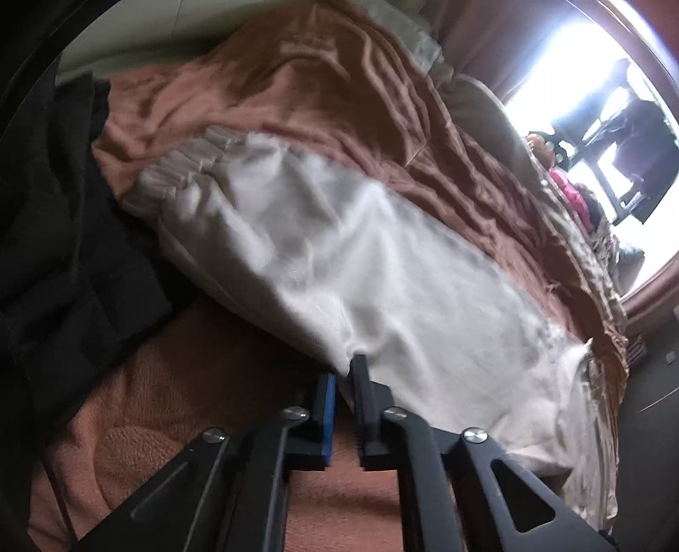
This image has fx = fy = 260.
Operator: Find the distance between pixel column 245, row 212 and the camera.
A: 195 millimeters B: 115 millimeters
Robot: B
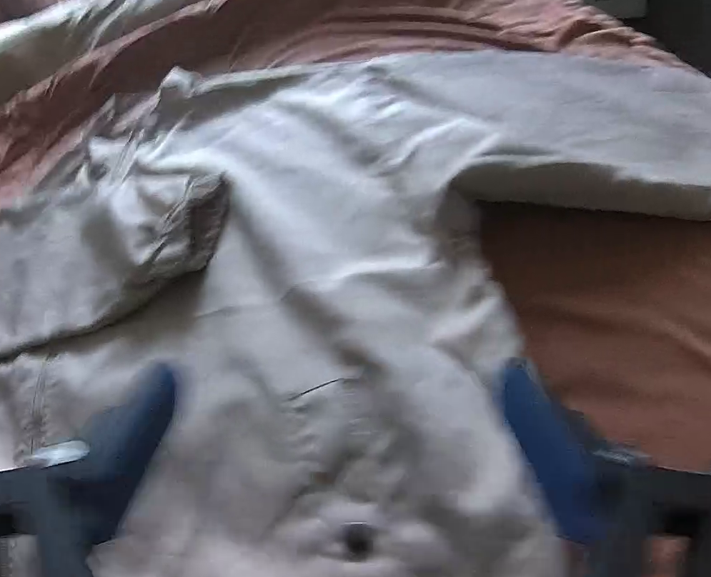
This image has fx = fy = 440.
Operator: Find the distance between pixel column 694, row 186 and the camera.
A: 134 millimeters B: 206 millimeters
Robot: B
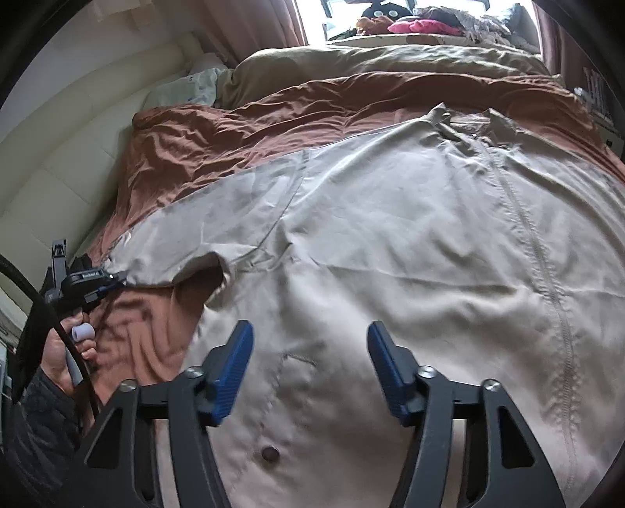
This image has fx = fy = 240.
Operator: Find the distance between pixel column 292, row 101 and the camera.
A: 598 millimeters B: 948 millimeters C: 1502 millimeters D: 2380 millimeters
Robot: A
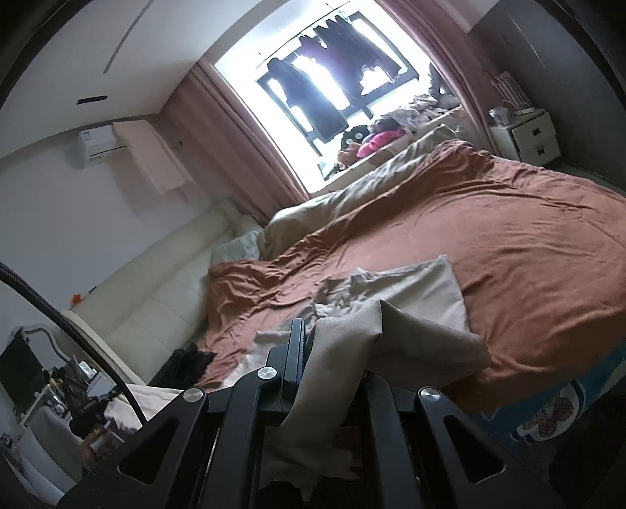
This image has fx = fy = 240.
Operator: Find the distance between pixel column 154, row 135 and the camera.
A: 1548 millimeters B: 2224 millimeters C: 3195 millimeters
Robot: A
